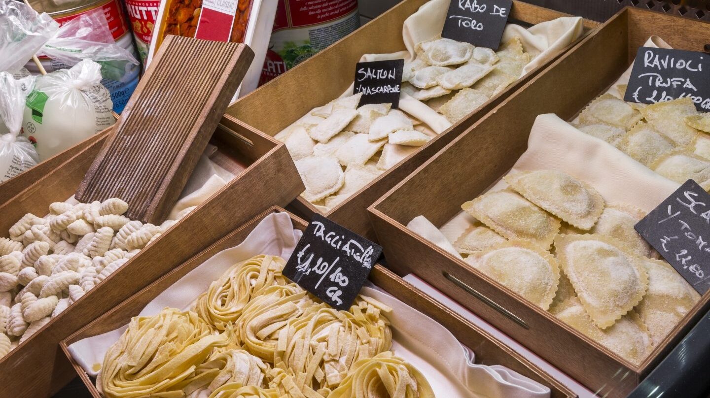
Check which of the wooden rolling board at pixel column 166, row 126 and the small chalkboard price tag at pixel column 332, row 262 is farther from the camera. The wooden rolling board.
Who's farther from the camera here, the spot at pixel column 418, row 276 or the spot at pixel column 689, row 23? The spot at pixel column 689, row 23.
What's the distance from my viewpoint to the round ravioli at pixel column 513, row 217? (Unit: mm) 695 mm.
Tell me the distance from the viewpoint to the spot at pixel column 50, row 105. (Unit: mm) 810 mm.
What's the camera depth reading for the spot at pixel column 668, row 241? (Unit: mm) 644 mm.
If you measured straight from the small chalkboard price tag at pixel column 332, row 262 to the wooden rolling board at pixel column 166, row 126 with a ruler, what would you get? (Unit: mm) 241 mm.
